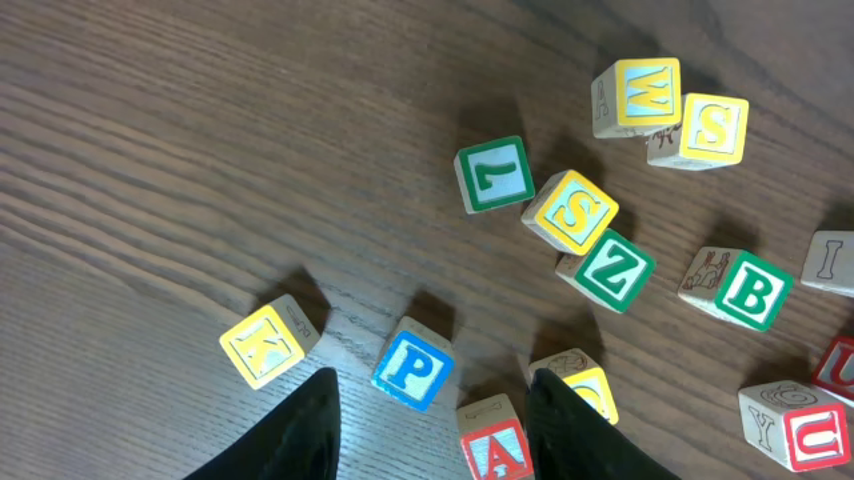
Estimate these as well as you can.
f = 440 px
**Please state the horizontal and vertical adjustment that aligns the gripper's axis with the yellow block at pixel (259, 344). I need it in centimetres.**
To center the yellow block at pixel (259, 344) on the tool axis, the gripper moves 7.8 cm left and 5.9 cm down.

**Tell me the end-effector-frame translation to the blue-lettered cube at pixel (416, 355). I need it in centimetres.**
Measured from the fingertips in the end effector's frame, the blue-lettered cube at pixel (416, 355) lies 0.6 cm left, 6.4 cm down and 8.6 cm forward.

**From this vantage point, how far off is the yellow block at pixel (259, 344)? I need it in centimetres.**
Roughly 19.9 cm from the viewpoint.

